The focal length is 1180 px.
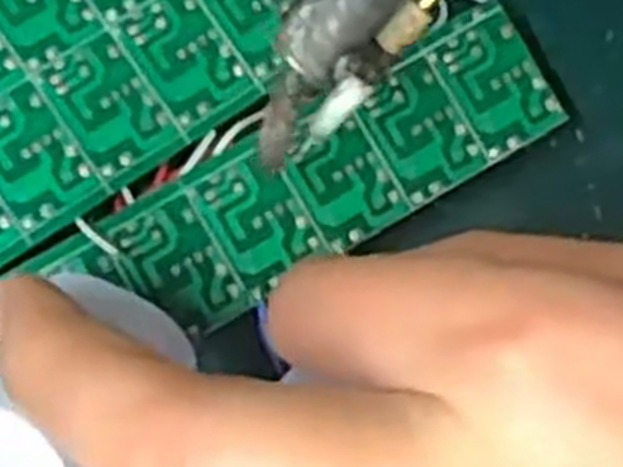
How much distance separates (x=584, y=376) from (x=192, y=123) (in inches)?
4.57

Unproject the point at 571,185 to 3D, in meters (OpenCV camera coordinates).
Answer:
(0.057, -0.011, 0.260)

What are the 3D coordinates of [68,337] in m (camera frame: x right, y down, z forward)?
(-0.035, 0.015, 0.170)

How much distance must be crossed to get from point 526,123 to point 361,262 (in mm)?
75

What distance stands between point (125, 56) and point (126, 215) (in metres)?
0.034

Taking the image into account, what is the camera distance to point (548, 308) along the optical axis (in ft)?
0.529

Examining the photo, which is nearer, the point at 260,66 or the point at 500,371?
the point at 500,371

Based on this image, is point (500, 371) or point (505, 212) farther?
point (505, 212)

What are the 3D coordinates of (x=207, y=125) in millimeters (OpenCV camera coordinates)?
(-21, -22, 247)

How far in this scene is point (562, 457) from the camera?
156mm

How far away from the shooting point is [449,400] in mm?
159

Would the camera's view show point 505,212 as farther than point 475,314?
Yes

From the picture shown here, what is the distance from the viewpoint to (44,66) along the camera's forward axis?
0.808ft

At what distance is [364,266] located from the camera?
18.6 centimetres

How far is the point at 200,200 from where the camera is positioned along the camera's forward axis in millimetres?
240

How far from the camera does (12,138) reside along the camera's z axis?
0.796 feet

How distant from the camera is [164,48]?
0.817 ft

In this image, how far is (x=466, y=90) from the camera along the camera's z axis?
245mm

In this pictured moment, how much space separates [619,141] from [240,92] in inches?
3.31

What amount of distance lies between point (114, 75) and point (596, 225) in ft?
0.356

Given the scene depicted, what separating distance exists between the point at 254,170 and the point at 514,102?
0.056m
